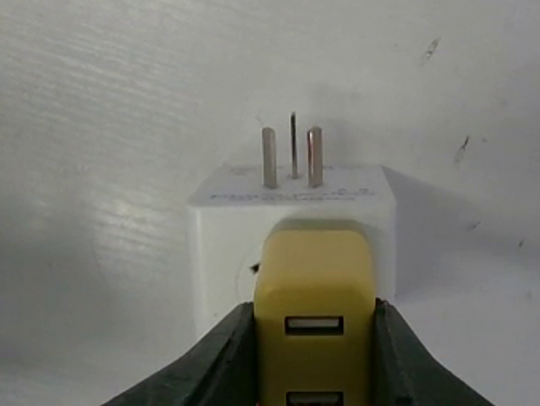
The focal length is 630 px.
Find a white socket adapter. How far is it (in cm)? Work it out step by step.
Pixel: (237, 210)
Endpoints: (189, 238), (393, 200)
Apparent size = √((393 − 189)² + (238 − 200)²) = 208 px
True size ≈ 5.1 cm
Distance from the camera = focal length × true size / apparent size = 630 × 5.1 / 208 = 15.4 cm
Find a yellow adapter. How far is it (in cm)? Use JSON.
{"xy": [315, 278], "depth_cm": 12.0}
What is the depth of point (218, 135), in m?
0.207
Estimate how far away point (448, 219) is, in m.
0.217
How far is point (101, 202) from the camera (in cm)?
21.4
